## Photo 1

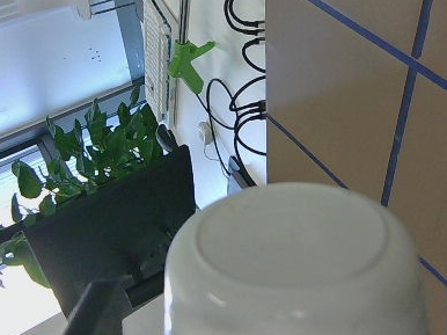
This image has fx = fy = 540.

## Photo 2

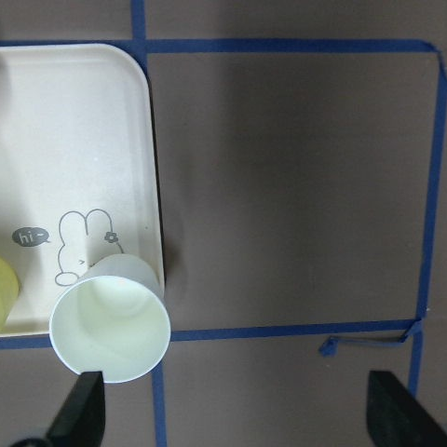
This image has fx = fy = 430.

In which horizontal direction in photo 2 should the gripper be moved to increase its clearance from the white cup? right
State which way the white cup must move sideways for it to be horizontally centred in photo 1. left
